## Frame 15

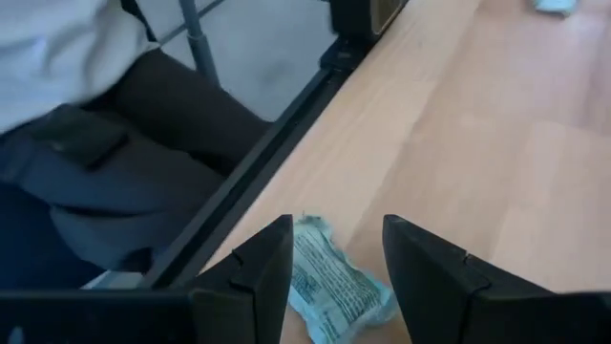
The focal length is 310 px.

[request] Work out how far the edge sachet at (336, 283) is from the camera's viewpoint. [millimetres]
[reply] 109 mm.
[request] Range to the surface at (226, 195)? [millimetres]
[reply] 141 mm.
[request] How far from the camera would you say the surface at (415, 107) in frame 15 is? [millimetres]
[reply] 158 mm.
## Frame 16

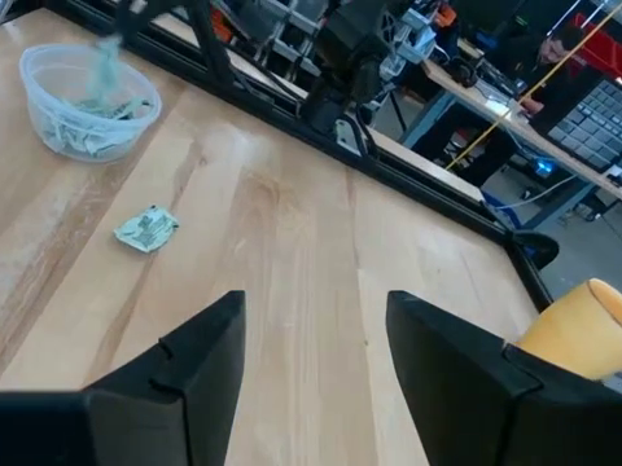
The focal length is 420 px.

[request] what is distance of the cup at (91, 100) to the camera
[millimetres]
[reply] 350 mm.
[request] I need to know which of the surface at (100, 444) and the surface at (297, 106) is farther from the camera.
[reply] The surface at (297, 106).
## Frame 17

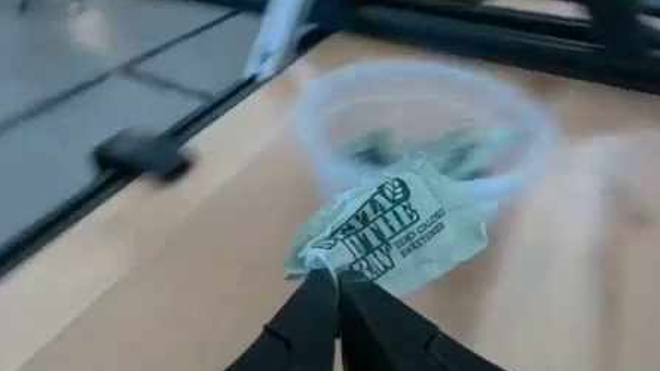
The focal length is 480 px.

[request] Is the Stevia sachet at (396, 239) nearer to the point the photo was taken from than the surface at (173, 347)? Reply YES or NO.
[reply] YES.
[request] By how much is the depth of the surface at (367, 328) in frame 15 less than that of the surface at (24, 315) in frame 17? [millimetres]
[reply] 76 mm.
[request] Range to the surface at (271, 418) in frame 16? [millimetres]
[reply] 264 mm.
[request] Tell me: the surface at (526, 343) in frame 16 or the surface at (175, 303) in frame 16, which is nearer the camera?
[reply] The surface at (175, 303) in frame 16.
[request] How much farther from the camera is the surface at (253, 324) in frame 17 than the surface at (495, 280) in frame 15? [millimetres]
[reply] 120 mm.
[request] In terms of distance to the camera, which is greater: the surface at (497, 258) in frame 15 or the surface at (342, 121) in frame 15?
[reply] The surface at (342, 121) in frame 15.
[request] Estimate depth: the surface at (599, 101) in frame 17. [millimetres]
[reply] 338 mm.
